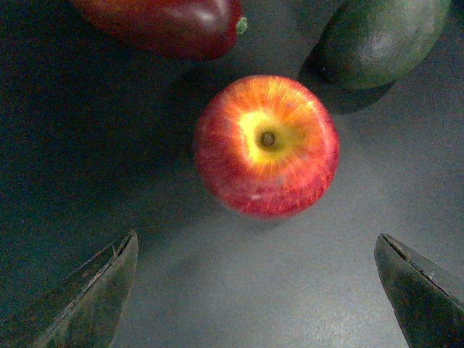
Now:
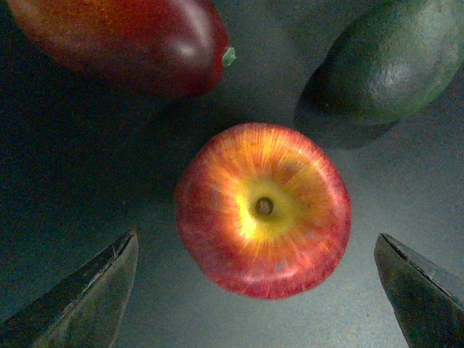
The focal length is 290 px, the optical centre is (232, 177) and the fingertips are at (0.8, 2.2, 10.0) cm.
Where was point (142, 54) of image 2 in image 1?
[170, 16]
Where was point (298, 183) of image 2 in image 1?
[296, 117]
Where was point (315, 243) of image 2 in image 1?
[308, 165]
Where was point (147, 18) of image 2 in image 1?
out of view
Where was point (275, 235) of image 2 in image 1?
[276, 158]
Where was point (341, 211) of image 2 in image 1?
[330, 142]
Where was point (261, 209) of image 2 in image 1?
[265, 140]
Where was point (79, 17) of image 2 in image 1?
out of view
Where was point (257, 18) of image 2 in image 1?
out of view
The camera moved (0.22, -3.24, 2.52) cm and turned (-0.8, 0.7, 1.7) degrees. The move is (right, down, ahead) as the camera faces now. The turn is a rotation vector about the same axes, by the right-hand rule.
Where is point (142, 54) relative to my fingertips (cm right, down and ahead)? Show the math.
Match in image 1: (170, 16)
Lens distortion: small
Without the rotation = (170, 16) rotated by (0.8, -0.7, -1.7) degrees = (161, 12)
Disparity in y = 12 - 54 = -42 px
Pixels from centre = 12 - 177 = -165 px
Depth = (focal length × move down - pixels from centre × move ahead) / disparity = (290 × (-3.24) - (-165) × 2.52) / (-42) = (-939.6 - (-415.8)) / (-42) = -523.8 / (-42) = 12.5 cm
Right of the camera = (x - centre x) × depth / focal length = (142 - 232) × 12.5 / 290 = -3.9 cm
Down from the camera = (y - centre y) × depth / focal length = (54 - 177) × 12.5 / 290 = -5.3 cm
From the fingertips = (right, down, depth) - fingertips = (-3.9, -5.3, 12.5) - (0.8, 2.2, 10.0) = (-4.7, -7.5, 2.5) cm
If I closed now, would that point be between the fingertips? no
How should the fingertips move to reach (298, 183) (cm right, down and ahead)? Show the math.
Match in image 1: (296, 117)
Lens distortion: small
Without the rotation = (296, 117) rotated by (0.8, -0.7, -1.7) degrees = (291, 111)
Disparity in y = 111 - 183 = -72 px
Pixels from centre = 111 - 177 = -66 px
Depth = (focal length × move down - pixels from centre × move ahead) / disparity = (290 × (-3.24) - (-66) × 2.52) / (-72) = (-939.6 - (-166.32)) / (-72) = -773.28 / (-72) = 10.7 cm
Right of the camera = (x - centre x) × depth / focal length = (298 - 232) × 10.7 / 290 = 2.4 cm
Down from the camera = (y - centre y) × depth / focal length = (183 - 177) × 10.7 / 290 = 0.2 cm
From the fingertips = (right, down, depth) - fingertips = (2.4, 0.2, 10.7) - (0.8, 2.2, 10.0) = (1.6, -2.0, 0.7) cm
If I closed now, would that point be between the fingertips? no
